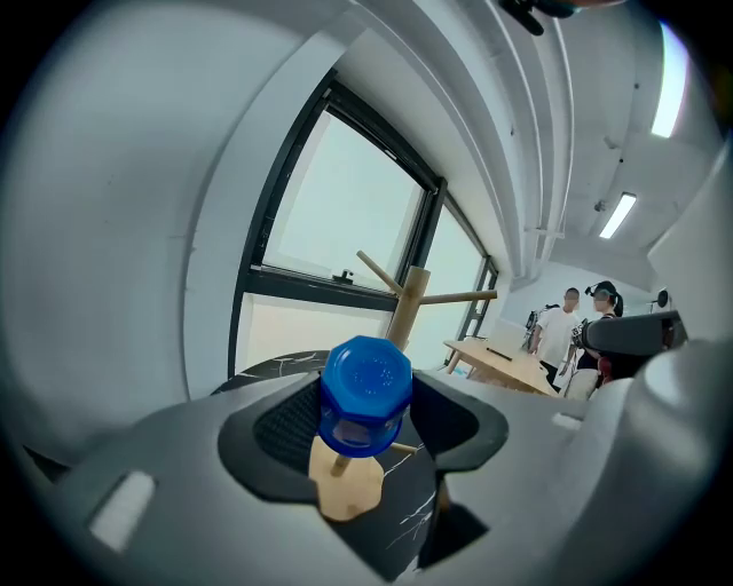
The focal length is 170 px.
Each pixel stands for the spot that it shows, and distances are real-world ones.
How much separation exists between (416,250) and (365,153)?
62.5 cm

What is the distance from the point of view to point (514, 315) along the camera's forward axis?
3.103 meters

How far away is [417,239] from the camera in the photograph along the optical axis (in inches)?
41.26

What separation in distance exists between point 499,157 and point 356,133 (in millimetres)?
947

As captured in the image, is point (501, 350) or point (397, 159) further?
point (501, 350)

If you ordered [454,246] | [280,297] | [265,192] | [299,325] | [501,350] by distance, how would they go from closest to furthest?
[265,192], [280,297], [299,325], [501,350], [454,246]

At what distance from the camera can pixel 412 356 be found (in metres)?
1.578

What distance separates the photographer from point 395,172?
86.7cm

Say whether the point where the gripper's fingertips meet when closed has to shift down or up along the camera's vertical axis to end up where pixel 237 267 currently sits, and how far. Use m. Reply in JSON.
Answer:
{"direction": "up", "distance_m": 0.120}

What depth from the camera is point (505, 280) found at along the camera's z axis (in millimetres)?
2710

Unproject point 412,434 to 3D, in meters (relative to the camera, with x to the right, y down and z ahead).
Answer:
(0.108, 0.339, 0.324)

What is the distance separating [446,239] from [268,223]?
132.6cm

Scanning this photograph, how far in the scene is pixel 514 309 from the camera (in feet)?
10.246

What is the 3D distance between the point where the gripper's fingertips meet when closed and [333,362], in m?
0.031

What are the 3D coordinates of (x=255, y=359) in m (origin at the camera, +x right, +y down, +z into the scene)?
(-0.504, 0.326, 0.680)

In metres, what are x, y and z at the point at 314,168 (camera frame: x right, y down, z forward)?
(-0.217, -0.504, 0.622)

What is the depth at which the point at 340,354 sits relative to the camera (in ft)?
0.337

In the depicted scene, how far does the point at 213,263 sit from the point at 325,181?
1.790ft

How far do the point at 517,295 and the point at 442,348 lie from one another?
2.665 metres

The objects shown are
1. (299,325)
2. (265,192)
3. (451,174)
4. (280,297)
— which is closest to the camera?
(265,192)

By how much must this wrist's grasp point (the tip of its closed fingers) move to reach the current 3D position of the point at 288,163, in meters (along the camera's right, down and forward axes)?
(-0.278, -0.489, 0.379)

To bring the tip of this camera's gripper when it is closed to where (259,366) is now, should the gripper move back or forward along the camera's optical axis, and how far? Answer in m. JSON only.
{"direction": "forward", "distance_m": 0.286}

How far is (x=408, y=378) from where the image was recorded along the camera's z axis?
0.319 feet

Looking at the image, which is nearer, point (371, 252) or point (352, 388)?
point (352, 388)

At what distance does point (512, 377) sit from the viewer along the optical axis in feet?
2.463

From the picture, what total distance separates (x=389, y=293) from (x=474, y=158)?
3.079 ft
